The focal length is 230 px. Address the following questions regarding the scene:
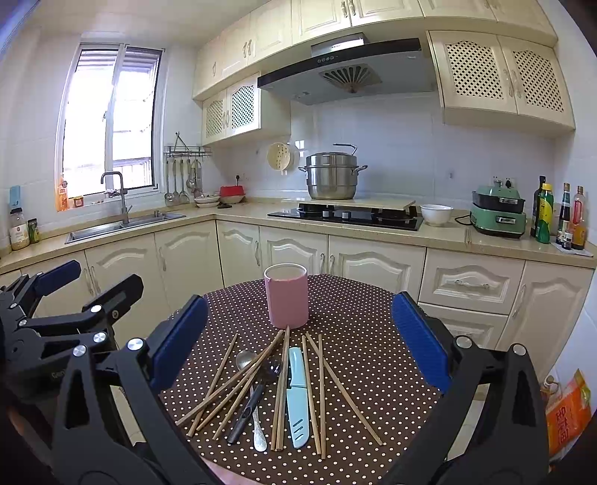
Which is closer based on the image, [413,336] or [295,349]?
[413,336]

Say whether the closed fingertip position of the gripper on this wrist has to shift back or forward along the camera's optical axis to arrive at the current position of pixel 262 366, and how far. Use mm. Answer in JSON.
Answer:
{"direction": "forward", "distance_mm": 176}

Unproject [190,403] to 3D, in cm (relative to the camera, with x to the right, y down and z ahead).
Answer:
(-14.7, 22.8, 22.0)

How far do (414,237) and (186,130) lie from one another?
6.363 ft

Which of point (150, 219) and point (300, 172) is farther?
point (300, 172)

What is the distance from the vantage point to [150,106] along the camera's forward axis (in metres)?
1.44

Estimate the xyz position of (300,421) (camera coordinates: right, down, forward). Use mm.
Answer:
(0, 227, 211)

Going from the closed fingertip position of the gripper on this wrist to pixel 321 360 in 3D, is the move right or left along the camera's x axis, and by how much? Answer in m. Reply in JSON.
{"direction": "right", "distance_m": 0.032}

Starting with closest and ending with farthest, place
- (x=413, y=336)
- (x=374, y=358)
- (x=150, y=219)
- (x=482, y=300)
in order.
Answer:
(x=413, y=336) → (x=374, y=358) → (x=482, y=300) → (x=150, y=219)

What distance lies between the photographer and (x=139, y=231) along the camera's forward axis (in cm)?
101.2

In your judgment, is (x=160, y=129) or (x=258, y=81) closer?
(x=258, y=81)

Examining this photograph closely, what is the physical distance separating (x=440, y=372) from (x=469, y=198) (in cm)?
142.4

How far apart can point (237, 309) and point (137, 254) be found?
899 millimetres

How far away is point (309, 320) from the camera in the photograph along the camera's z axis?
0.45 metres

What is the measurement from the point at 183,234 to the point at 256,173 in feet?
2.99

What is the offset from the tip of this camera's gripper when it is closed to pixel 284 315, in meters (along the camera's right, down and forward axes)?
(-0.030, 0.116, 0.281)

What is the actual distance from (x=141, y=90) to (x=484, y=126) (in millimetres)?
2502

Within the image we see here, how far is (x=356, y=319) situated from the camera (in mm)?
439

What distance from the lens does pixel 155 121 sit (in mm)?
1489

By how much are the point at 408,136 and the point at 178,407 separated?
153.7cm

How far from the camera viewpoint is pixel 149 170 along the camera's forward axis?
5.060ft

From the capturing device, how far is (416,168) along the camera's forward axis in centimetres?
123.8

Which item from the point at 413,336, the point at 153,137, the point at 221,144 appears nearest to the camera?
the point at 413,336

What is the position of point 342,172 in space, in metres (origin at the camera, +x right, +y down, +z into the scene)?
(0.210, -0.298, 1.114)

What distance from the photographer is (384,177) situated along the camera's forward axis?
136.7 centimetres

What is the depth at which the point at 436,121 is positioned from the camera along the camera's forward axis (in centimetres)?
109.4

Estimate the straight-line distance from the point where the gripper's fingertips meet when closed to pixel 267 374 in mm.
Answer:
240
